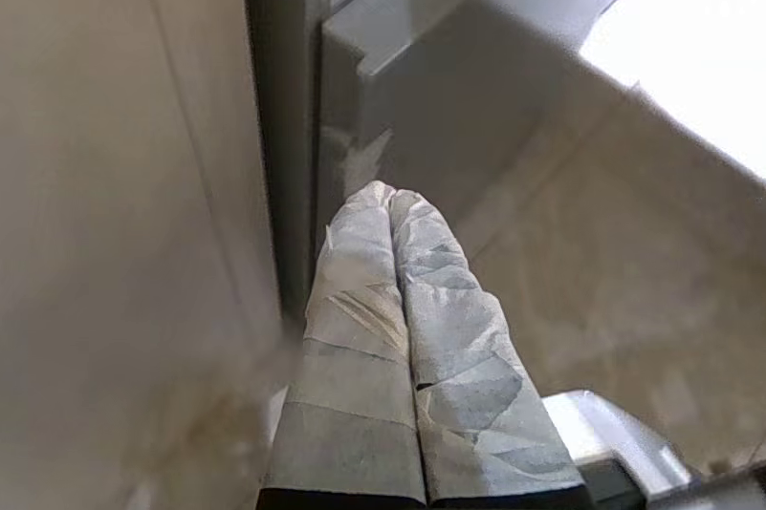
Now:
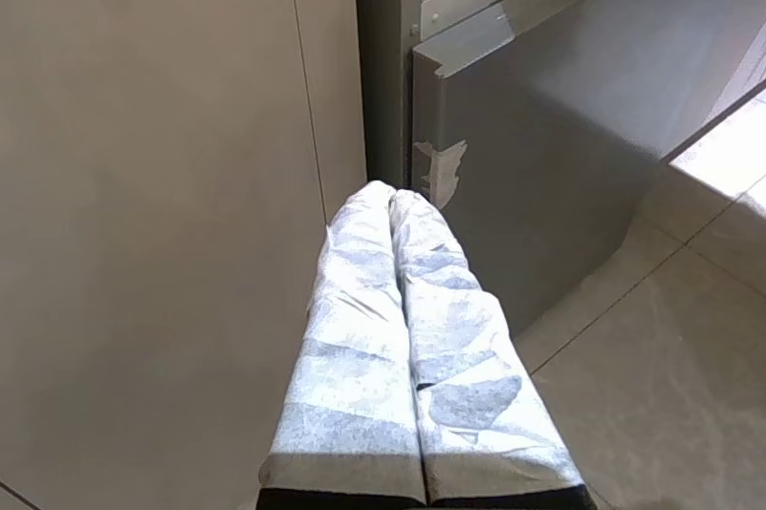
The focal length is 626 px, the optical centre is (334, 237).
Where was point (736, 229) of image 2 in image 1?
[630, 123]
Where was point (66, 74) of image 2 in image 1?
out of view
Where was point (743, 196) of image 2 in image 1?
[636, 86]
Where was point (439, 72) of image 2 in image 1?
[363, 67]
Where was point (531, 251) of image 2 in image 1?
[443, 190]
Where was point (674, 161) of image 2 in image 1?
[581, 48]
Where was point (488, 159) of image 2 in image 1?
[411, 133]
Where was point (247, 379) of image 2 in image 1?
[139, 382]
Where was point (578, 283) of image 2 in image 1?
[481, 194]
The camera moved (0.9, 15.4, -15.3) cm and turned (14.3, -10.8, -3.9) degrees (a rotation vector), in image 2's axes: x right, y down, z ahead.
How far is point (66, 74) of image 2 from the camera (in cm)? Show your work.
Same point in image 1: out of view, so can't triangulate
Estimated depth ≈ 46.1 cm
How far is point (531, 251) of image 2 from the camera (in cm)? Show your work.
Same point in image 1: (443, 190)
Lens distortion: small
Corrected for the turn = (443, 190) rotated by (-14.3, 10.8, 3.9) degrees = (571, 362)
Shift in y = 362 - 251 = 111 px
Pixels from centre = 362 - 237 = 125 px
Depth = (focal length × move down - pixels from centre × move ahead) / shift = (626 × 15.4 - 125 × (-15.3)) / 111 = (9640.4 - (-1912.5)) / 111 = 11552.9 / 111 = 104.1 cm
